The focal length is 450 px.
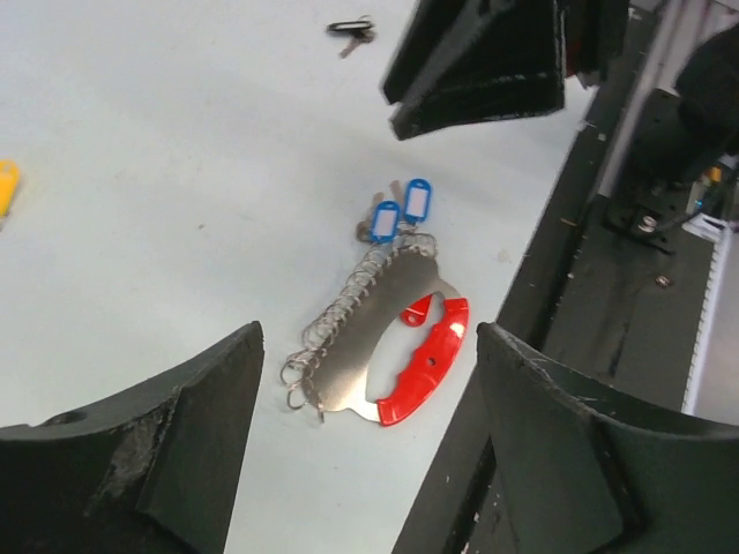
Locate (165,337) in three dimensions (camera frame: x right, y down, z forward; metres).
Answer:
(-0.152, 0.042, 0.329)

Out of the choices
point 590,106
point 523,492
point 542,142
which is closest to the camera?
point 523,492

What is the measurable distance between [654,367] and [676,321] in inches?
2.01

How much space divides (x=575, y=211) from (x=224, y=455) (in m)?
0.407

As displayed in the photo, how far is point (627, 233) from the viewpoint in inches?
15.97

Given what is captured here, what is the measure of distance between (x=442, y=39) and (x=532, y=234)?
0.237m

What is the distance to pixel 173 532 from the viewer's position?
8.5cm

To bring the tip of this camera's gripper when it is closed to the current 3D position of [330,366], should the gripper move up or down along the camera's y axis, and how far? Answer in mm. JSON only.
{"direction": "down", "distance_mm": 46}

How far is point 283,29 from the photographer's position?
469 millimetres

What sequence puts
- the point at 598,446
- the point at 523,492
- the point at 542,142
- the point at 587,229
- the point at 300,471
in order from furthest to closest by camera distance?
the point at 542,142
the point at 587,229
the point at 300,471
the point at 523,492
the point at 598,446

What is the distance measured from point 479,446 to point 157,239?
0.295 meters

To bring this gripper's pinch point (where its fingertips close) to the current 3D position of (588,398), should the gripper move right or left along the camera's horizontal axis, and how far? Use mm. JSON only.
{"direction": "right", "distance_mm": 44}

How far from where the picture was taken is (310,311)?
0.350 m

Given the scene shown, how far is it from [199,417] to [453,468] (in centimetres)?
26.5

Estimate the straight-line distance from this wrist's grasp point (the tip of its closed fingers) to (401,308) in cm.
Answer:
20.7

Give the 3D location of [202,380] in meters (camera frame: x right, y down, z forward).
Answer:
(-0.037, 0.022, 0.098)

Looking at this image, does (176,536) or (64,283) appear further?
(64,283)

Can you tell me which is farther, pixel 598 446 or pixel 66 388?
pixel 66 388

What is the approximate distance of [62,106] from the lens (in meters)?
0.398

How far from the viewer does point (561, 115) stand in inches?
18.38

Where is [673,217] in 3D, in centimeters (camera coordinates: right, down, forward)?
(27.9, -5.8, 41.5)

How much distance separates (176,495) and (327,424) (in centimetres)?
24.1

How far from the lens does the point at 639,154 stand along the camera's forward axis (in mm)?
434

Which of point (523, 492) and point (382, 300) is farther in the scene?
point (382, 300)

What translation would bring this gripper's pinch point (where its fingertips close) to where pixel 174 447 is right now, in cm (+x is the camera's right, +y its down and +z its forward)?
(-3.6, 1.4, -6.5)

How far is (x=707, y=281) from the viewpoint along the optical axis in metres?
0.400

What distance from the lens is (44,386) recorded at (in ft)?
1.006
